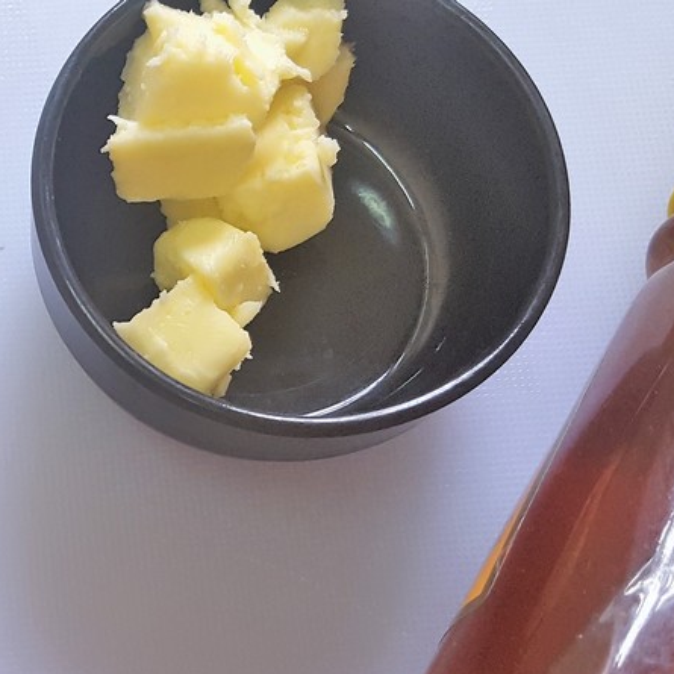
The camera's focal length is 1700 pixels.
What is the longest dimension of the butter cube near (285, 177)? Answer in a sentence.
End to end, the butter cube near (285, 177) spans about 2.6 centimetres.
